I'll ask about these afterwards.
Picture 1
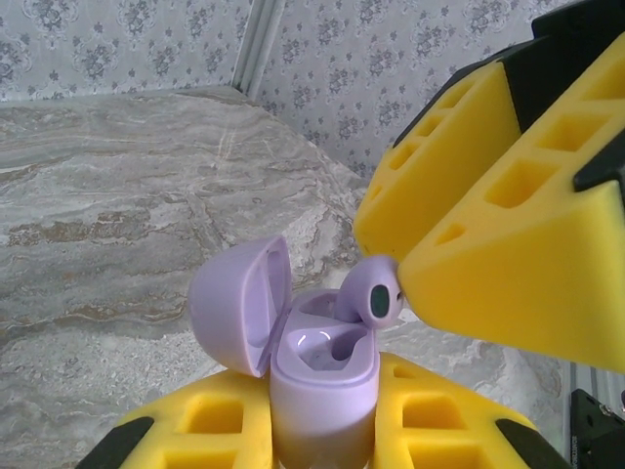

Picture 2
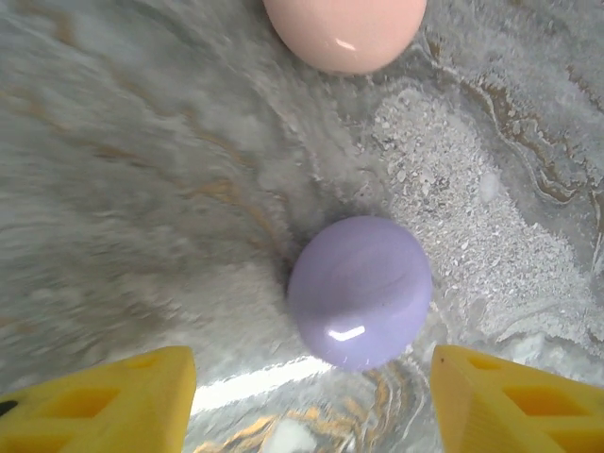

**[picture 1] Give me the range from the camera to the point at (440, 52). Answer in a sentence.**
The point at (440, 52) has a depth from the camera of 24 inches.

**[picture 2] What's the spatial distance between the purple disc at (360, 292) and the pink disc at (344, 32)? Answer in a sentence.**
The 3D distance between the purple disc at (360, 292) and the pink disc at (344, 32) comes to 3 inches.

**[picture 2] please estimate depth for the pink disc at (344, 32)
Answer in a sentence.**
The pink disc at (344, 32) has a depth from the camera of 4 inches.

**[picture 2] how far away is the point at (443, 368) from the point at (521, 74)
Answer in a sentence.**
The estimated distance from the point at (443, 368) to the point at (521, 74) is 5 inches.

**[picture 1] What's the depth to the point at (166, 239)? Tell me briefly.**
The point at (166, 239) sits 15 inches from the camera.

